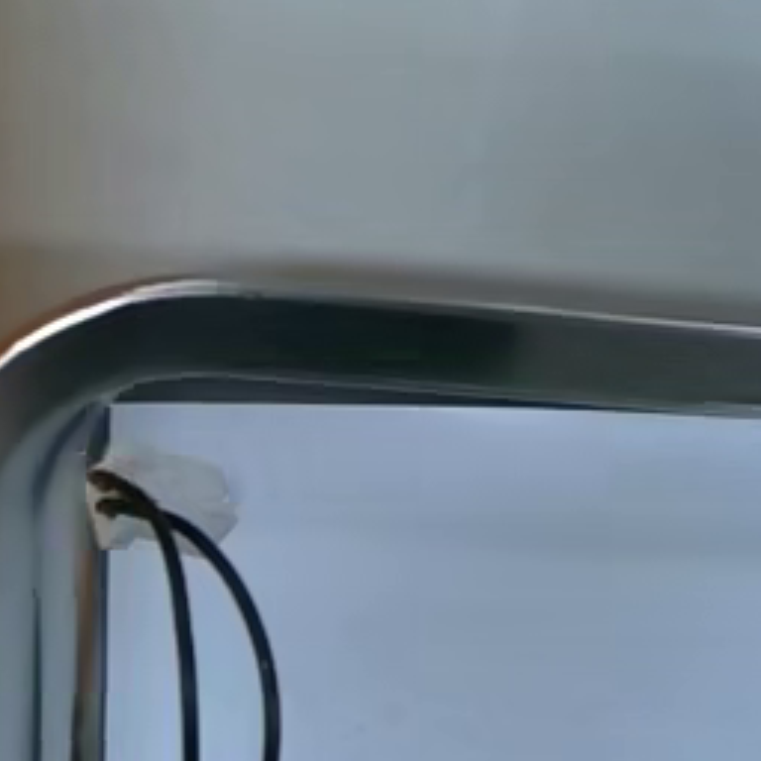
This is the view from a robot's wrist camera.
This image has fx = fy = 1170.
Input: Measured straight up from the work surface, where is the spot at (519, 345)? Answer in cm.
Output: Approximately 3.1cm.
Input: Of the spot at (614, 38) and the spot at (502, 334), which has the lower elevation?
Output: The spot at (614, 38).
